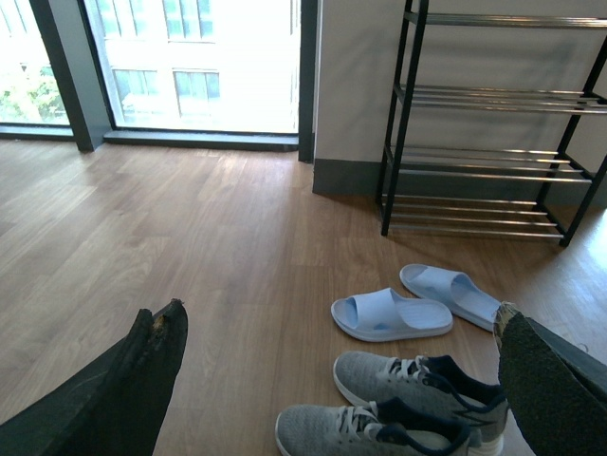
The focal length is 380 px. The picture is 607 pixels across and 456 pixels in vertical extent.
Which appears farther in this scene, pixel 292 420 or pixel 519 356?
pixel 292 420

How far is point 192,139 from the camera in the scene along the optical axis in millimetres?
1555

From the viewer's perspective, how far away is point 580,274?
0.870 metres

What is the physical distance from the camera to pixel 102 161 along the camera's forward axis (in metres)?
1.457

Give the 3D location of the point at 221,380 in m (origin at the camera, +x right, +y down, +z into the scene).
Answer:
(-0.140, 0.252, 0.646)

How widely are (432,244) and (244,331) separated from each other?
52.7cm

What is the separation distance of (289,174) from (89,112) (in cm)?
86.6

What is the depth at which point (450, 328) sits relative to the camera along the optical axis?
2.401 feet

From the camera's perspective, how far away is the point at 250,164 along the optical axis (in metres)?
1.398

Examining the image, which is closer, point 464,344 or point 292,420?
point 292,420

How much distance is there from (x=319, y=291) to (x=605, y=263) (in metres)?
0.695

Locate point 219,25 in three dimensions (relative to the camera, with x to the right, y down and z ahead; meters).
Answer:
(-0.336, -0.834, 1.510)

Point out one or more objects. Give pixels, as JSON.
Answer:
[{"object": "window", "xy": [199, 67]}]

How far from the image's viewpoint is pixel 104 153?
152.4 cm

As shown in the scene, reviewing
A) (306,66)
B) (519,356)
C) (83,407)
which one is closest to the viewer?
(83,407)

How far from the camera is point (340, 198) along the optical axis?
1170 millimetres

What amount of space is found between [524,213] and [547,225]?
0.214ft

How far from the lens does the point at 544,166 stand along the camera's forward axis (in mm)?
1085
